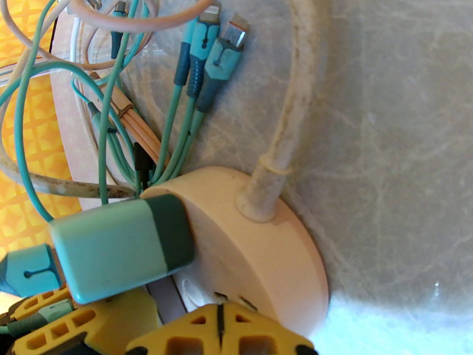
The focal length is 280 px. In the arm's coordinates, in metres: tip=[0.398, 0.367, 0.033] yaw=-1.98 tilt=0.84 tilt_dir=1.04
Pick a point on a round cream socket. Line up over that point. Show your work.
Round cream socket: pixel (273, 240)
Going straight down, the gripper lands at: (225, 302)
Gap right in the image ≈ 0.008 m
Gap up in the image ≈ 0.027 m
Image right, in the arm's axes = (cos(yaw), sin(yaw)) = (cos(-1.98), sin(-1.98)) = (-0.398, -0.917)
Image up, in the arm's axes = (-sin(yaw), cos(yaw)) = (0.917, -0.398)
Move = gap right * image right + gap up * image up = 0.008 * (-0.398, -0.917) + 0.027 * (0.917, -0.398) = (0.022, -0.018) m
Target = tip + move = (0.398, 0.367) + (0.022, -0.018) = (0.420, 0.349) m
Distance to move = sqrt(0.022^2 + (-0.018)^2) = 0.028 m
Already lined up (within 0.02 m)? 0.028 >= 0.02, so no
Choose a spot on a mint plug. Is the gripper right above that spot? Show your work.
Mint plug: pixel (113, 248)
Going straight down, the gripper lands at: (225, 302)
Gap right in the image ≈ -0.019 m
Gap up in the image ≈ 0.030 m
Image right, in the arm's axes = (cos(yaw), sin(yaw)) = (cos(-1.98), sin(-1.98)) = (-0.398, -0.917)
Image up, in the arm's axes = (-sin(yaw), cos(yaw)) = (0.917, -0.398)
Move = gap right * image right + gap up * image up = -0.019 * (-0.398, -0.917) + 0.030 * (0.917, -0.398) = (0.035, 0.005) m
Target = tip + move = (0.398, 0.367) + (0.035, 0.005) = (0.433, 0.372) m
Distance to move = sqrt(0.035^2 + 0.005^2) = 0.035 m
Lined up (within 0.02 m)? 0.035 >= 0.02, so no
